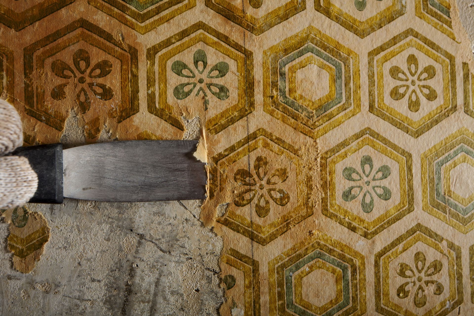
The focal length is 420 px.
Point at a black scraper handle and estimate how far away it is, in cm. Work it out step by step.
Location: (45, 171)
Edges: (39, 145), (53, 203)
Apparent size = √((53 - 39)² + (203 - 145)²) = 60 px
Actual size ≈ 3.2 cm
Depth = focal length · actual size / apparent size = 420 · 3.2 / 60 = 22.4 cm
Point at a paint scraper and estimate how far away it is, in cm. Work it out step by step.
Location: (118, 171)
Edges: (12, 154), (206, 171)
Apparent size = √((206 - 12)² + (171 - 154)²) = 195 px
Actual size ≈ 11.0 cm
Depth = focal length · actual size / apparent size = 420 · 11.0 / 195 = 23.7 cm
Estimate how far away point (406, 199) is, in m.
0.254
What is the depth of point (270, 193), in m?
0.251
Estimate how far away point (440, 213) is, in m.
0.255
